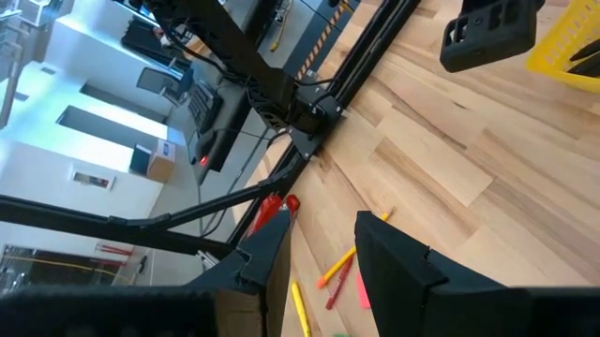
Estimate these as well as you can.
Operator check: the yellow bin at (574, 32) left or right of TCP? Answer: Right.
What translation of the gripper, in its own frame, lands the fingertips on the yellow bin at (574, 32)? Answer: Right by 25.1 cm, up by 7.9 cm and forward by 21.9 cm.
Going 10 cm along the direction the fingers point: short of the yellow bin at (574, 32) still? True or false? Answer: True.
